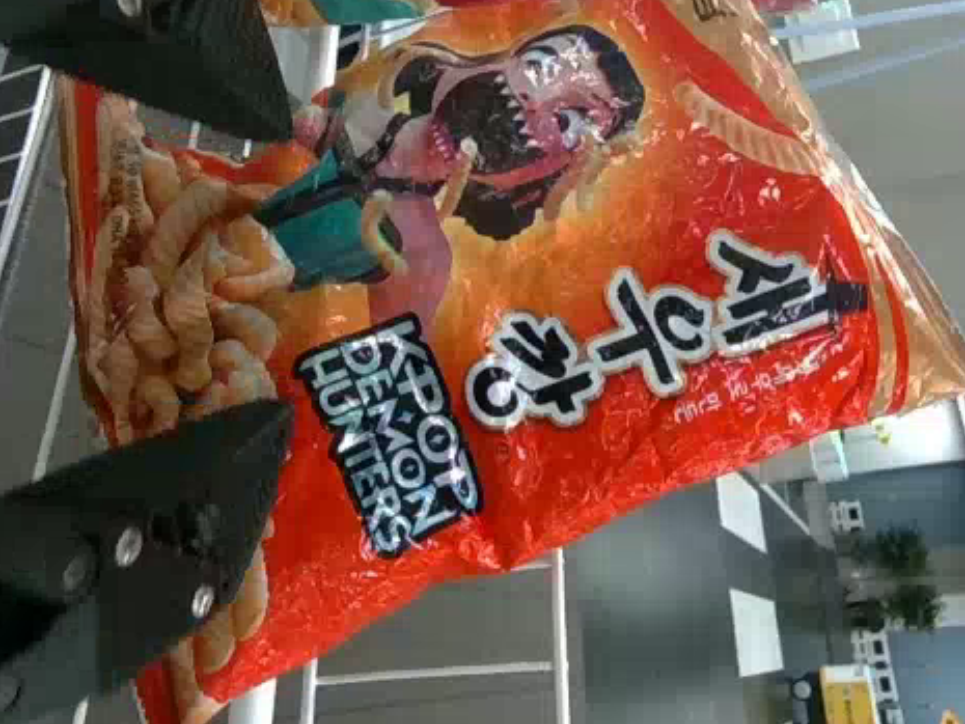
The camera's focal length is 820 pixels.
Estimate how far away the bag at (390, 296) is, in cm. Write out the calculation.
Physical span ≈ 19.7 cm
Edge pixels: (105, 424), (812, 108)
Apparent span = √((812 - 105)² + (424 - 108)²) = 774 px
Depth = focal length · physical span / apparent span = 820 · 19.7 / 774 = 20.9 cm
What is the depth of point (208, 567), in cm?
12.9
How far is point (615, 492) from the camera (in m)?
0.200
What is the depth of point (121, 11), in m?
0.119
